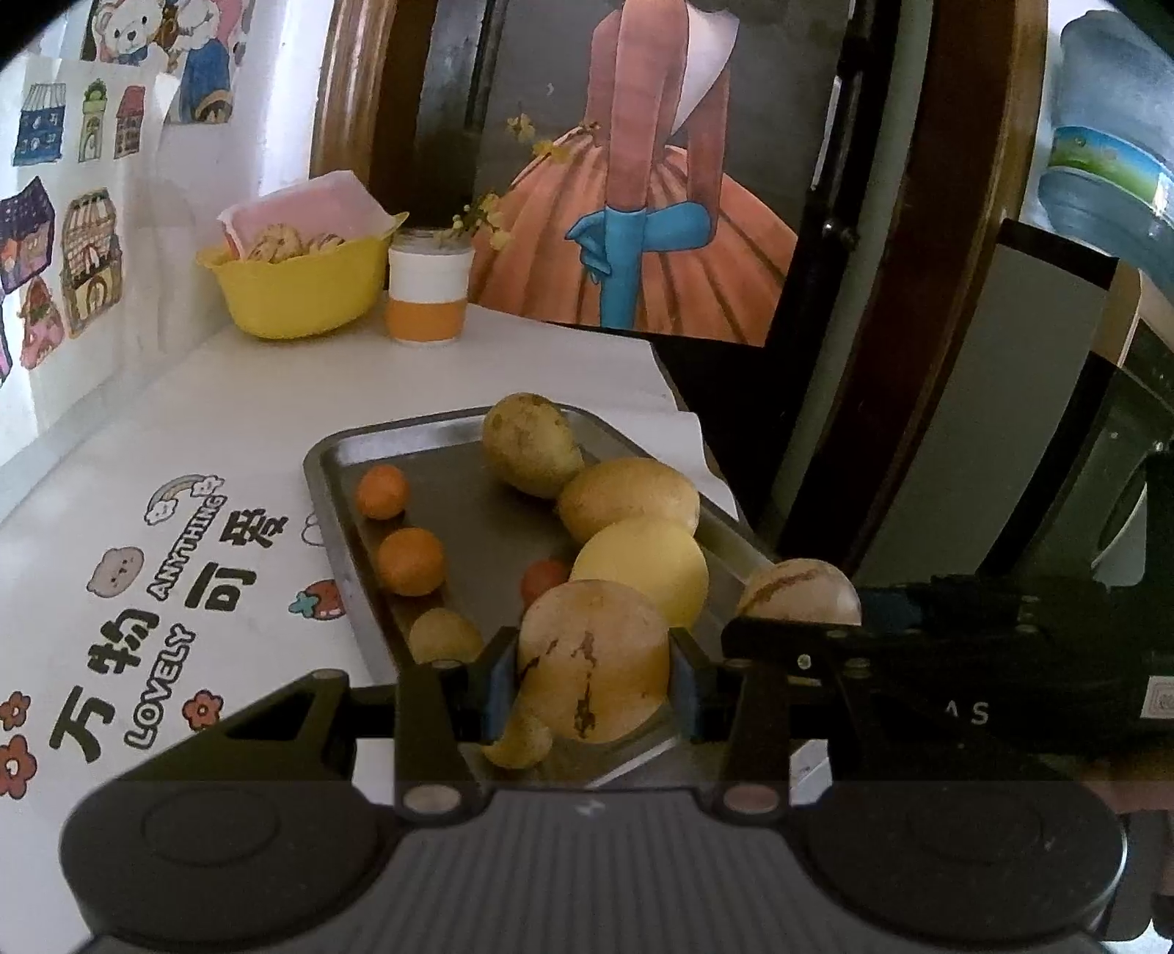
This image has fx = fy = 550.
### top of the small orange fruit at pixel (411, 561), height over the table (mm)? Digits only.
26

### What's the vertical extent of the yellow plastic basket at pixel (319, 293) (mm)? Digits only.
92

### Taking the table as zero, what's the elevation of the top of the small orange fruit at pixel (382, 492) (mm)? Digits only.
25

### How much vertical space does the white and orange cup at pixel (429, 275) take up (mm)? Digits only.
100

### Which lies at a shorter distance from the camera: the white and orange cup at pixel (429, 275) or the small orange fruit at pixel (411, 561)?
small orange fruit

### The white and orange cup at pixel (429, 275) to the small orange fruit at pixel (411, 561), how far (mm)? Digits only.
326

